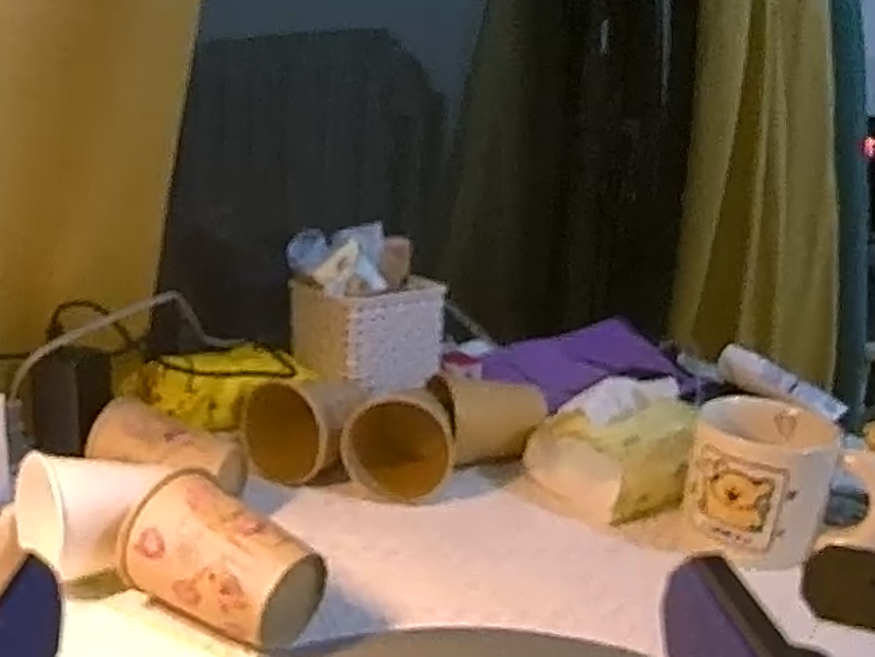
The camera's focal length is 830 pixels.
In real life, the brown paper cup seen at (199, 551) is about 4 inches long.
The brown paper cup seen at (199, 551) is at a depth of 15 inches.
